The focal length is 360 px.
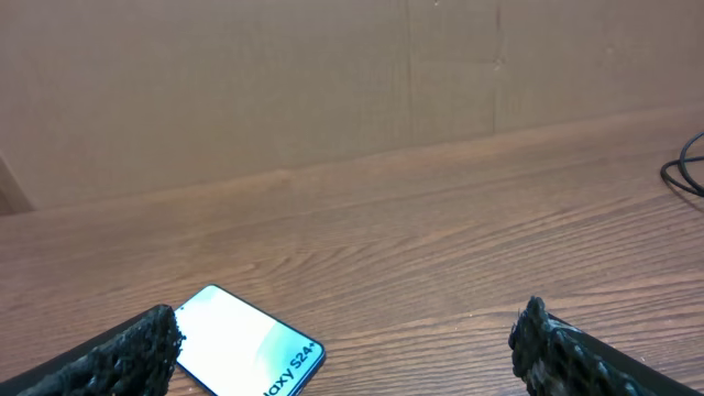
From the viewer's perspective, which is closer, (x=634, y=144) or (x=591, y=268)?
(x=591, y=268)

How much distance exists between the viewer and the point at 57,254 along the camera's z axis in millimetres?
475

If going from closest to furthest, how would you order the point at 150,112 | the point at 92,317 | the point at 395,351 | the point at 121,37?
the point at 395,351
the point at 92,317
the point at 121,37
the point at 150,112

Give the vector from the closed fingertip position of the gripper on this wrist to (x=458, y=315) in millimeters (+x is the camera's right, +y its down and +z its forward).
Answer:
(90, 65, 207)

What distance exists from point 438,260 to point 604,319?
0.14 m

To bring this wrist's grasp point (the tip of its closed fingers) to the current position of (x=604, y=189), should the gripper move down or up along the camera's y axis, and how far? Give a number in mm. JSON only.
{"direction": "up", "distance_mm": 45}

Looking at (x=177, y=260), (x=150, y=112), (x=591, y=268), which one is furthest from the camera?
(x=150, y=112)

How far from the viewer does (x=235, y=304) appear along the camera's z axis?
33.6cm

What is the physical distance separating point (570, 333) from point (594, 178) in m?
0.47

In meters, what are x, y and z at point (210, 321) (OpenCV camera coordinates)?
(-0.129, 0.111, 0.321)

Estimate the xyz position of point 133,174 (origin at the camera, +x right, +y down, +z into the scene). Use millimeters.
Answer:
(-369, -41, 596)

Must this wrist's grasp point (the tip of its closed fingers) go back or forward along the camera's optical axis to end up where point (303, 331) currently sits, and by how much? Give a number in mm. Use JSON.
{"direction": "forward", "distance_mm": 214}

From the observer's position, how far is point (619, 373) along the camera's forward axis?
0.204ft

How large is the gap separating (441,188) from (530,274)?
184 millimetres

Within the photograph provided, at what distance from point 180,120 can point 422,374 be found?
20.24 inches

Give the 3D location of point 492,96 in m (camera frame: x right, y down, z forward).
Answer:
(0.237, -0.175, 0.607)

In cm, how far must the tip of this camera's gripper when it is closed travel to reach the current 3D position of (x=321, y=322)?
23.4

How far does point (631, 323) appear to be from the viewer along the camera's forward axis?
0.895 ft

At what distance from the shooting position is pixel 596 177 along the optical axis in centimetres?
46.1

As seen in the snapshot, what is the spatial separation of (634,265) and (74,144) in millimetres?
757

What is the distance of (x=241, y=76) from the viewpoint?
548 millimetres

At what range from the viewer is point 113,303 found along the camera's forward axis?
37.5 centimetres

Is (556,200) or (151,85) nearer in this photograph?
(556,200)

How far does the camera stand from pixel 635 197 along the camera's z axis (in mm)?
414

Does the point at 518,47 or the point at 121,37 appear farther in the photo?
the point at 518,47

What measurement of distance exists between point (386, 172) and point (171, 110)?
35.2cm

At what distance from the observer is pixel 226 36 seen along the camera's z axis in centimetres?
52.2
